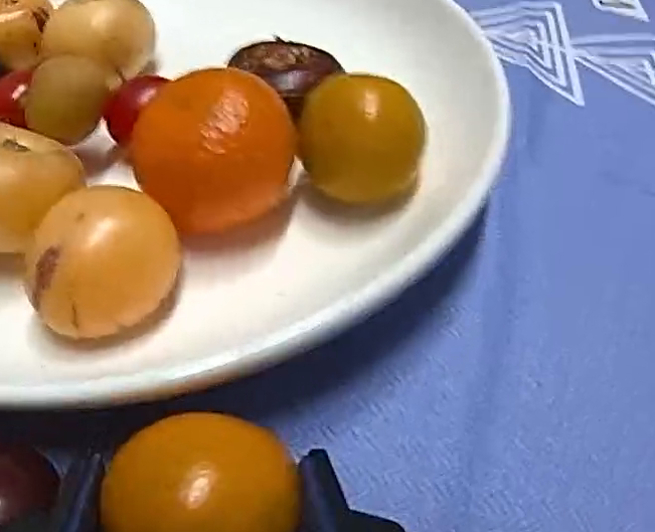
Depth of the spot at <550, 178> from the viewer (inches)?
8.2 inches
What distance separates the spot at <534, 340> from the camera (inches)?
6.5 inches
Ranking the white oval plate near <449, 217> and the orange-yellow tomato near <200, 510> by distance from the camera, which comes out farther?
the white oval plate
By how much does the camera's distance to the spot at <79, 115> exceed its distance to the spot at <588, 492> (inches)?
1.5 inches
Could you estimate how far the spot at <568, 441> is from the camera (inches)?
5.7 inches
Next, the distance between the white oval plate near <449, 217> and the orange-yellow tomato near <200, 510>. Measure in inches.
3.3 inches
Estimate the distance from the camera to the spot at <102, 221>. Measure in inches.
5.4 inches
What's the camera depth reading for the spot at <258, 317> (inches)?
5.9 inches
